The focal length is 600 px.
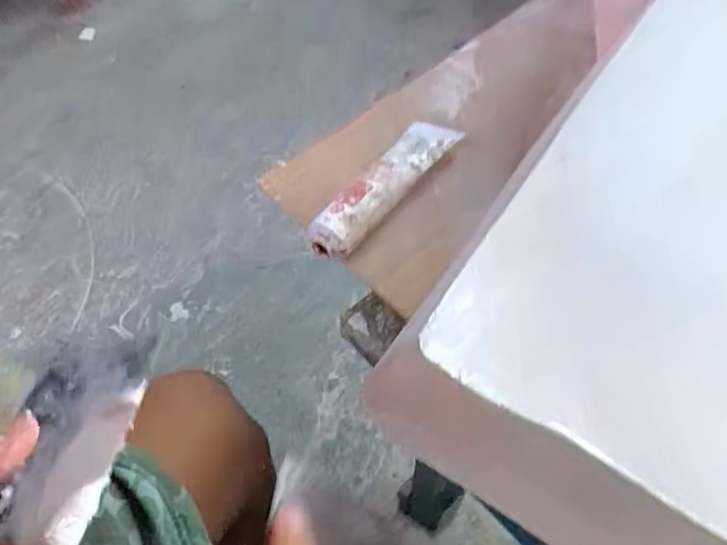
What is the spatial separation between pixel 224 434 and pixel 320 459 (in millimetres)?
750

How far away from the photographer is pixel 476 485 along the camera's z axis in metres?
0.334

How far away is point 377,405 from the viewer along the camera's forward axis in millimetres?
326

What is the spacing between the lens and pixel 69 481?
0.263 m

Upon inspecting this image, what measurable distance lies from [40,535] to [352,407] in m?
0.961

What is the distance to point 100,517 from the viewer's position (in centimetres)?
35.2

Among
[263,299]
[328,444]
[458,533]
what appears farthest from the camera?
[263,299]

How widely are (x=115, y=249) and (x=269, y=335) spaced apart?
457mm

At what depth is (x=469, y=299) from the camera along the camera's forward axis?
0.869 ft

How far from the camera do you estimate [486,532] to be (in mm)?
1034

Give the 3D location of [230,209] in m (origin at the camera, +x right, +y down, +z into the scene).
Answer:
(-0.305, -0.144, 1.379)

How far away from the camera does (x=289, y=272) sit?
1313mm

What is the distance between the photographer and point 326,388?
47.12 inches

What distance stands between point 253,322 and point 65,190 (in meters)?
0.645

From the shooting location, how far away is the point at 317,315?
1258mm

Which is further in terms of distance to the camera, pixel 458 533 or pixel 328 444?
pixel 328 444

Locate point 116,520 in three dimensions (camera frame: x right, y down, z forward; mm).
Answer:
(-145, 146, 354)

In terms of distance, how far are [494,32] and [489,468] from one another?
0.445 metres

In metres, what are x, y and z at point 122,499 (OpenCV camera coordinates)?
(-0.144, 0.136, 0.359)

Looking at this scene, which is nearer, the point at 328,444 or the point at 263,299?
the point at 328,444

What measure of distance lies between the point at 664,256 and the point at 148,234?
52.62 inches

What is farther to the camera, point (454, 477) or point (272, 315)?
point (272, 315)

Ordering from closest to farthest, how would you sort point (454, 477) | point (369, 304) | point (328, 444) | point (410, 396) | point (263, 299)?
1. point (410, 396)
2. point (454, 477)
3. point (369, 304)
4. point (328, 444)
5. point (263, 299)
